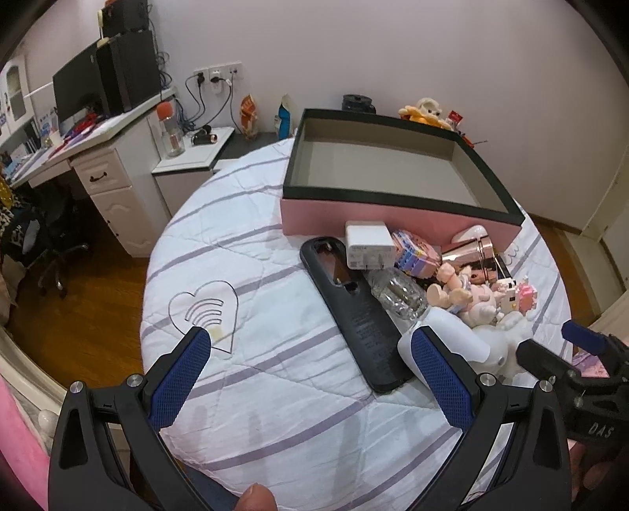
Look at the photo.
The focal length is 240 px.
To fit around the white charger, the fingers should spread four centimetres.
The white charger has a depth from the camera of nineteen centimetres.
